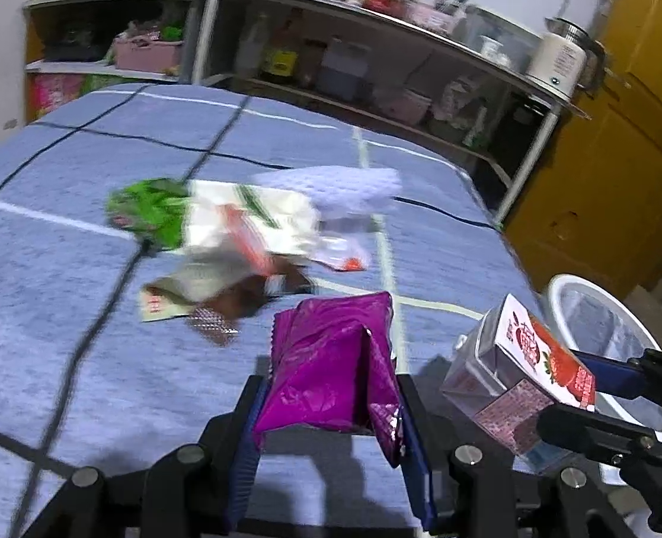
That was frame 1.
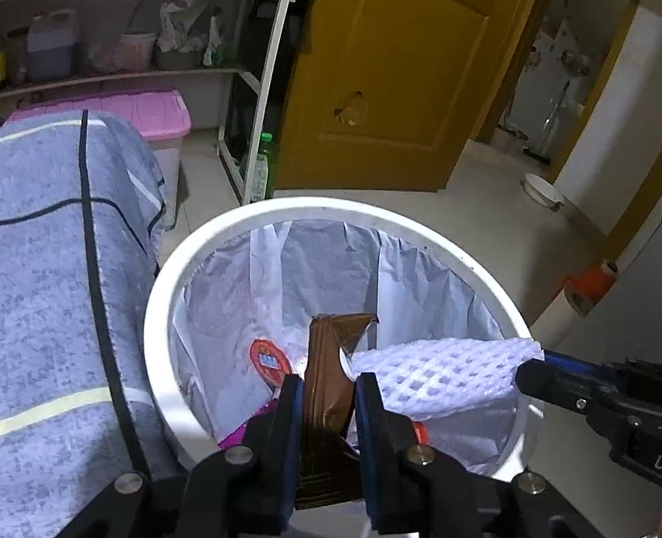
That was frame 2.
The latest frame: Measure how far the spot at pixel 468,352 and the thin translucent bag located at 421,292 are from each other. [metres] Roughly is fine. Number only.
0.14
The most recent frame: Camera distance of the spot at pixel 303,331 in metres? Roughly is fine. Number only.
0.35
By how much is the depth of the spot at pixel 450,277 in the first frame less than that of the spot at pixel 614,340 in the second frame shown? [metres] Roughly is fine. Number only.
0.22
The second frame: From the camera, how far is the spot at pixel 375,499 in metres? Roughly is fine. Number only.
0.07
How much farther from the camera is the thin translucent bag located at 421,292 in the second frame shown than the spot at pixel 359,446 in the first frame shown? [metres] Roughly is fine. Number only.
0.15
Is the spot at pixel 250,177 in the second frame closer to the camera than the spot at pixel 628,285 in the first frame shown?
Yes.
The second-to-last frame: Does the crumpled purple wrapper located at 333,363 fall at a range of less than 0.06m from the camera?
No.
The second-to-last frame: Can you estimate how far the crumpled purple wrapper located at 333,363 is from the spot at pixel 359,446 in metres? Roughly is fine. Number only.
0.08
